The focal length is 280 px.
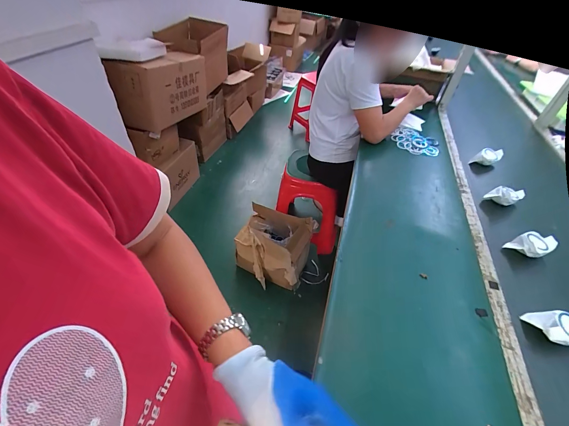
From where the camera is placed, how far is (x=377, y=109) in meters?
1.042

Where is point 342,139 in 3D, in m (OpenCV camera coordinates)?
(0.241, -0.304, 1.144)

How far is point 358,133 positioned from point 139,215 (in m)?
1.007

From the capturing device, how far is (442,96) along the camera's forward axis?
4.207 ft

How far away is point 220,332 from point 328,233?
135.5 cm

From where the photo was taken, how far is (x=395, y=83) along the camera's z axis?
1.302m

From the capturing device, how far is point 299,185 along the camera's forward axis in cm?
139.9

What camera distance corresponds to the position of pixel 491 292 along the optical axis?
63.5 cm

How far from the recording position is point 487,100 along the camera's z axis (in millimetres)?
1262

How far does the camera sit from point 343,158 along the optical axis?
121.9cm

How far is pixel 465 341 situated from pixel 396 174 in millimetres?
548

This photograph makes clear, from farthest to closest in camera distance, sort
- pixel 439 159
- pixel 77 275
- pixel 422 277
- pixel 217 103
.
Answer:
pixel 217 103 → pixel 439 159 → pixel 422 277 → pixel 77 275

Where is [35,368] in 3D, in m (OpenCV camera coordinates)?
(-0.132, 0.082, 0.146)

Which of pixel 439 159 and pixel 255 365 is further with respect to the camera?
pixel 439 159

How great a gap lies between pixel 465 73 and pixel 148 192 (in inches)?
56.96

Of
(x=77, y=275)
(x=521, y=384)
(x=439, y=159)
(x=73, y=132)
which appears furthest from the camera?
(x=439, y=159)

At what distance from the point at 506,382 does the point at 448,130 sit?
100.1cm

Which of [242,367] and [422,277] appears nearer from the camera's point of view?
[242,367]

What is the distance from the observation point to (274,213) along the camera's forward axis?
1423 millimetres

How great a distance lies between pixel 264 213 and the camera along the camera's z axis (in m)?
1.473

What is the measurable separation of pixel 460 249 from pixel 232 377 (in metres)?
0.691

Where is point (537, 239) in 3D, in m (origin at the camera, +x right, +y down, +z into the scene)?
(0.653, 0.069, 0.712)

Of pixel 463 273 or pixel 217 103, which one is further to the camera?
pixel 217 103
